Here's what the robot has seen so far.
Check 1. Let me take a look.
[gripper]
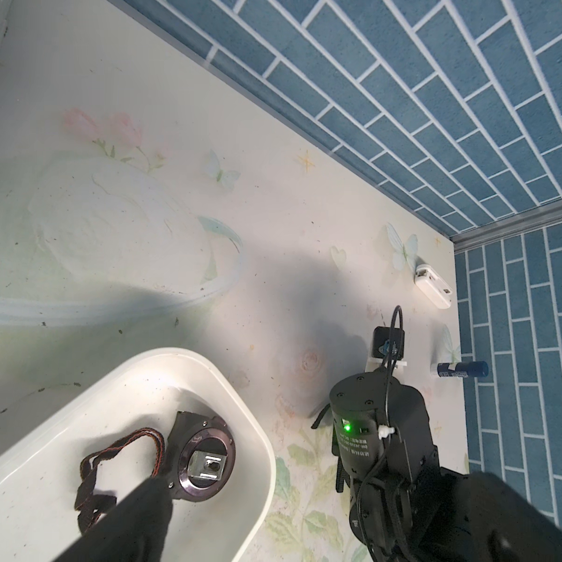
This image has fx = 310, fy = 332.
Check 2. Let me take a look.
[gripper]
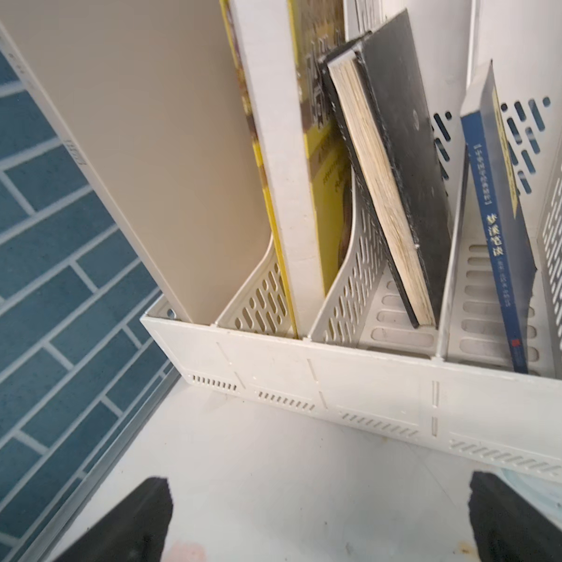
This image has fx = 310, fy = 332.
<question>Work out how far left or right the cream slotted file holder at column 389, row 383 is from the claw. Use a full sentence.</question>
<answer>The lateral move that lines the hand up with the cream slotted file holder at column 389, row 383 is 4.4 cm right.</answer>
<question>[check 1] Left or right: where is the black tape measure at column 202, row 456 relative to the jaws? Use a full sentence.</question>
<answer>The black tape measure at column 202, row 456 lies to the gripper's left.</answer>
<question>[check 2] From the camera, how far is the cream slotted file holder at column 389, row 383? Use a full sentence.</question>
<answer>The distance from the camera to the cream slotted file holder at column 389, row 383 is 19.3 cm.</answer>
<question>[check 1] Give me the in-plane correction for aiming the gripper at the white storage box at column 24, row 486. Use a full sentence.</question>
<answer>The lateral and vertical move bringing the gripper in line with the white storage box at column 24, row 486 is 20.3 cm left and 11.6 cm down.</answer>
